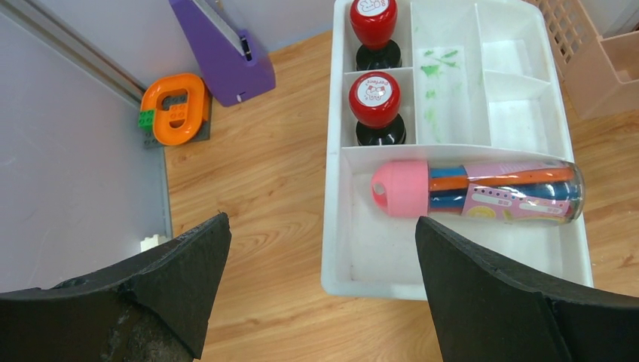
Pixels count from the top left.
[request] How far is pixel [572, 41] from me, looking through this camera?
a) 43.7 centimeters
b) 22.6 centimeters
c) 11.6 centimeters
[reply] a)
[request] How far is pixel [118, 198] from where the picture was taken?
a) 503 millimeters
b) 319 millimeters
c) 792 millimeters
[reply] a)
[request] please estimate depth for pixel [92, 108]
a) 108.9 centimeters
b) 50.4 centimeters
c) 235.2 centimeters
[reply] b)
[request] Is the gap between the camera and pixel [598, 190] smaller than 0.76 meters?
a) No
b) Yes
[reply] b)
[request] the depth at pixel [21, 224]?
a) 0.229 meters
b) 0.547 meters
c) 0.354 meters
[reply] c)
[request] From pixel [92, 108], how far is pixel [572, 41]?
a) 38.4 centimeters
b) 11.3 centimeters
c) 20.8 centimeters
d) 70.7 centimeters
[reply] d)
